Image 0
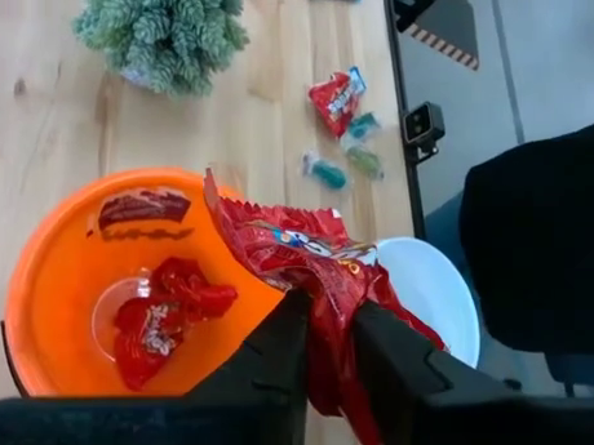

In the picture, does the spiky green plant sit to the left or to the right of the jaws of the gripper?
Left
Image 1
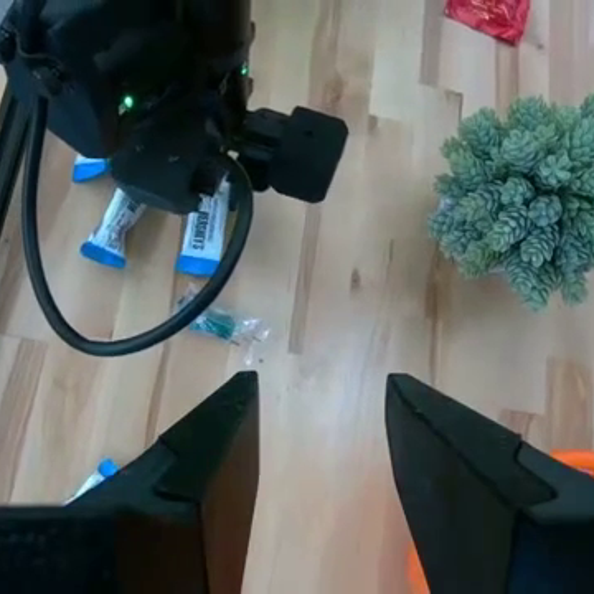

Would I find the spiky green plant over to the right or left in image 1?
Right
